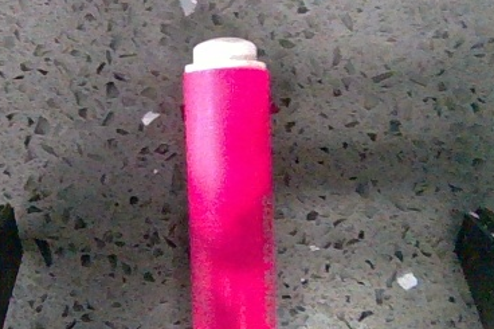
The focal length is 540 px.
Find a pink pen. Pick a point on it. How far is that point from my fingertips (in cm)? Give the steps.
Where the fingertips would meet: at (229, 223), depth ~ 10.0 cm
Pink pen: at (227, 83), depth ~ 9.1 cm
Forward = object depth - fingertip depth = 9.1 - 10.0 = -0.9 cm
Right of the fingertips ~ -0.1 cm
Down from the fingertips ~ -2.6 cm
Distance = sqrt(forward**2 + right**2 + down**2) = sqrt((-0.9)**2 + (-0.1)**2 + (-2.6)**2) = 2.8 cm
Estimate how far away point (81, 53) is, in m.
0.105
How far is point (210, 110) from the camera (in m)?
0.091
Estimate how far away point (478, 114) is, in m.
0.102
